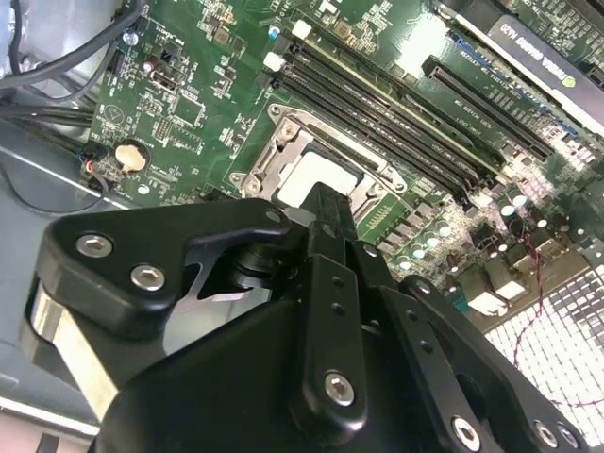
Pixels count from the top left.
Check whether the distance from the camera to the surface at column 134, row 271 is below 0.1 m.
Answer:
yes
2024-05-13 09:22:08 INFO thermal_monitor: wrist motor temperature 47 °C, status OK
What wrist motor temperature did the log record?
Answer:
47 °C
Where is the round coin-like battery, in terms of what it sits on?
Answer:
It is on the green board, near the edge beside some dark cables.
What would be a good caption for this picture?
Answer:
A black robot gripper reaches over a green circuit board inside an open computer case.
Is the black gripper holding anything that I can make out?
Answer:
Nothing that can be seen
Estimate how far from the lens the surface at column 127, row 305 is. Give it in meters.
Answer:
0.065 m
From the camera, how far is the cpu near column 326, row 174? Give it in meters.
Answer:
0.239 m
